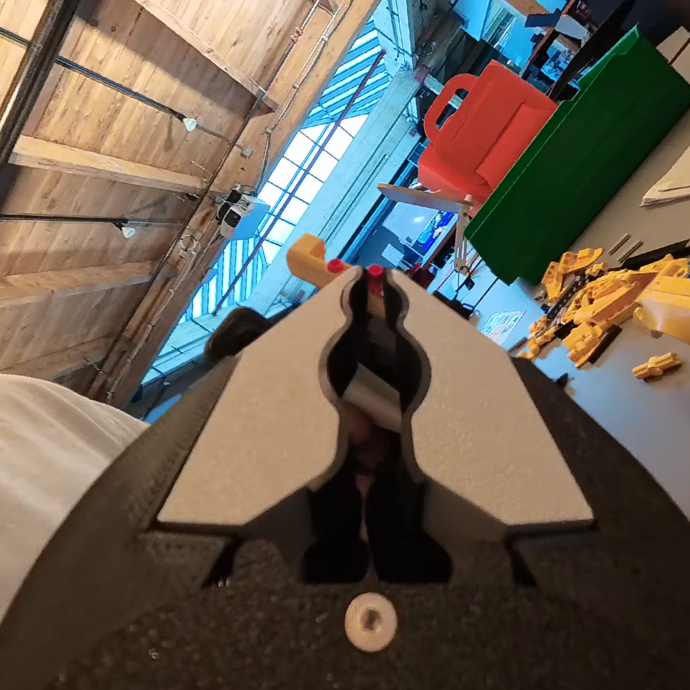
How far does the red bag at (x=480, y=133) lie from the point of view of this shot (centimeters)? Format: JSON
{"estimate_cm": 97.6}

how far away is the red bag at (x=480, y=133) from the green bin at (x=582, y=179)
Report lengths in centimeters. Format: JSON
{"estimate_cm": 59.1}

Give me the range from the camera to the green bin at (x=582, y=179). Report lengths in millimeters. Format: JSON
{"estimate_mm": 473}

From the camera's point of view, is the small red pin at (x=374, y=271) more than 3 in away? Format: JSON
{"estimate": true}

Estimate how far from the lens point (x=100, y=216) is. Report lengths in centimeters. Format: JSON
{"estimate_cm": 425.1}

